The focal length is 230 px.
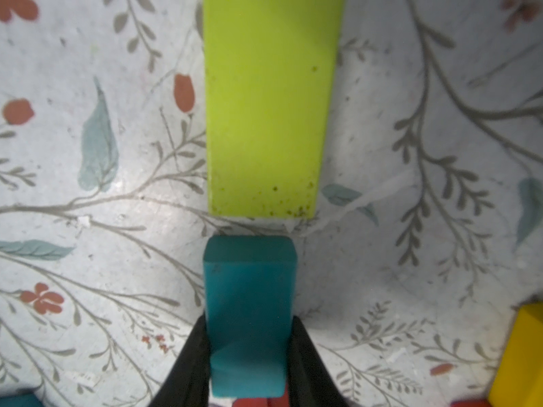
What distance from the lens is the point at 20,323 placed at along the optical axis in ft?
0.281

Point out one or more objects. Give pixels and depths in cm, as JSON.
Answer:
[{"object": "teal block", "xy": [250, 282], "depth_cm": 7.4}, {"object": "flowered bench", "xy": [41, 175], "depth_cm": 6.6}, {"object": "loose lime block", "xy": [267, 105], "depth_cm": 5.3}]

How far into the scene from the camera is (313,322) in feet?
0.327

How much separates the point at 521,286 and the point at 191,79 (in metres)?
0.145

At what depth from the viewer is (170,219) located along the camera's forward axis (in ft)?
0.251

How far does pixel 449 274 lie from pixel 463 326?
30mm

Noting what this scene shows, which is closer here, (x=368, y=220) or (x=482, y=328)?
(x=368, y=220)

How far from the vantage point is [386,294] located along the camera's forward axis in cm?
9.8

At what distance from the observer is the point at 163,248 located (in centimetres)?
8.0

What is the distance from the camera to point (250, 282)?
0.242 ft

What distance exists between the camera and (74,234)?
0.245 ft

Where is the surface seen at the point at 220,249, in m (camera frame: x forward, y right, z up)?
(0.075, -0.017, -0.014)

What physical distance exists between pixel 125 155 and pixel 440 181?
0.103m

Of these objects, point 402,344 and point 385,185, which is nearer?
point 385,185

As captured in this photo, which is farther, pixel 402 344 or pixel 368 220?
pixel 402 344

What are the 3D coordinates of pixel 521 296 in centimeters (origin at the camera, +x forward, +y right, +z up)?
(10.5, 10.3, -3.6)

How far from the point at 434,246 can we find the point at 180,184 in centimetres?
9.5

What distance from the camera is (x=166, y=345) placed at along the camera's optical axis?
0.097 metres
